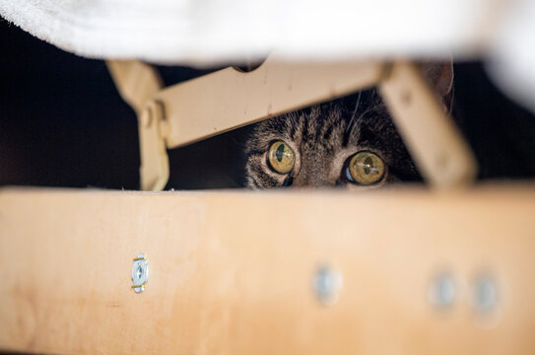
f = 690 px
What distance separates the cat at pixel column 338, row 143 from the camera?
14.6 inches.

